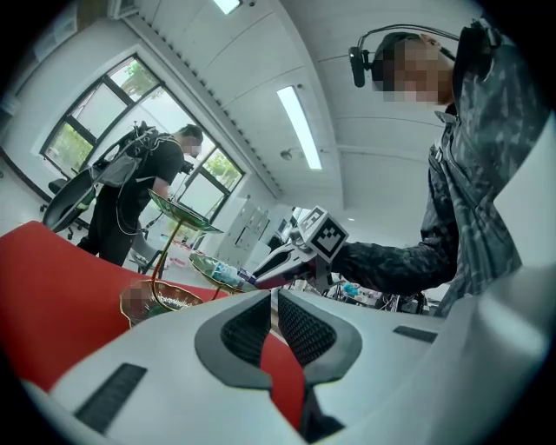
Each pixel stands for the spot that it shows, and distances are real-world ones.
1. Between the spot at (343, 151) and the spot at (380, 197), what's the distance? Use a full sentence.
In the real scene, the spot at (343, 151) and the spot at (380, 197) are separated by 1234 millimetres, point to point.
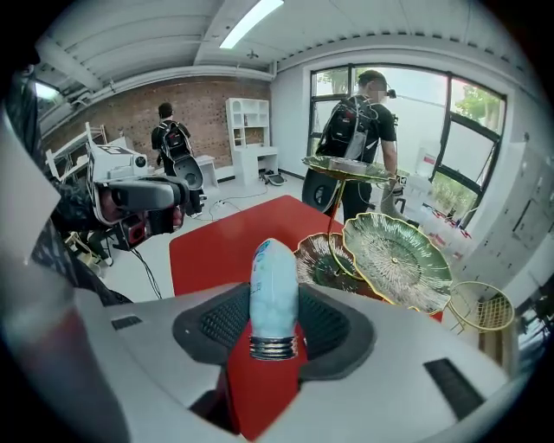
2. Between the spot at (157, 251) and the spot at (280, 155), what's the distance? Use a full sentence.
In the real scene, the spot at (157, 251) and the spot at (280, 155) are separated by 3539 millimetres, point to point.
